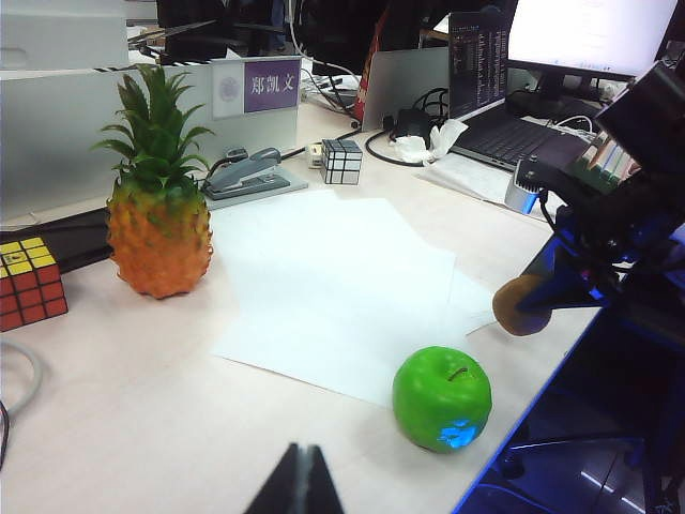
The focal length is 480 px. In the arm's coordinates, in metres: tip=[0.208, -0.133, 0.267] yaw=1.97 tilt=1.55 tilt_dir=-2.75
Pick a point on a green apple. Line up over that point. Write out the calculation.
Green apple: pixel (441, 386)
Where the gripper would land: below the image
Error right in the image ≈ 0.087 m
Error up in the image ≈ 0.209 m
Image right, in the arm's axes = (cos(yaw), sin(yaw)) = (cos(1.97), sin(1.97)) = (-0.389, 0.921)
Image up, in the arm's axes = (-sin(yaw), cos(yaw)) = (-0.921, -0.389)
Move = error right · image right + error up · image up = 0.087 · (-0.389, 0.921) + 0.209 · (-0.921, -0.389) = (-0.226, -0.001) m
New position = tip + move = (0.208, -0.133) + (-0.226, -0.001) = (-0.018, -0.134) m
Distance to move = √((-0.226)² + (-0.001)²) = 0.226 m
Lined up before moving (within 0.02 m)? 0.226 ≥ 0.02, so no
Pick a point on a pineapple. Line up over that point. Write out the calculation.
Pineapple: pixel (157, 224)
Where the gripper would land: below the image
Error right in the image ≈ -0.169 m
Error up in the image ≈ 0.353 m
Image right, in the arm's axes = (cos(yaw), sin(yaw)) = (cos(1.97), sin(1.97)) = (-0.389, 0.921)
Image up, in the arm's axes = (-sin(yaw), cos(yaw)) = (-0.921, -0.389)
Move = error right · image right + error up · image up = -0.169 · (-0.389, 0.921) + 0.353 · (-0.921, -0.389) = (-0.259, -0.293) m
New position = tip + move = (0.208, -0.133) + (-0.259, -0.293) = (-0.051, -0.426) m
Distance to move = √((-0.259)² + (-0.293)²) = 0.391 m
Lined up before moving (within 0.02 m)? 0.391 ≥ 0.02, so no
